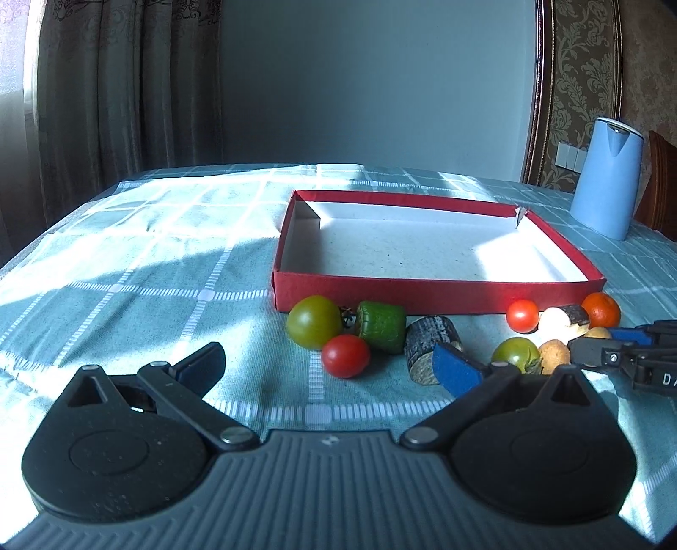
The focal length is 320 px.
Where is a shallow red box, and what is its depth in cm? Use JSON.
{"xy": [426, 254], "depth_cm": 31.1}
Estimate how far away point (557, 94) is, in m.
0.766
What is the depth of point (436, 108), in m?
1.010
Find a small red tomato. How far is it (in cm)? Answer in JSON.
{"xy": [346, 354], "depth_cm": 16.9}
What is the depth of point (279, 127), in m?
1.173
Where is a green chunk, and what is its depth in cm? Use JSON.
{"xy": [381, 323], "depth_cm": 18.5}
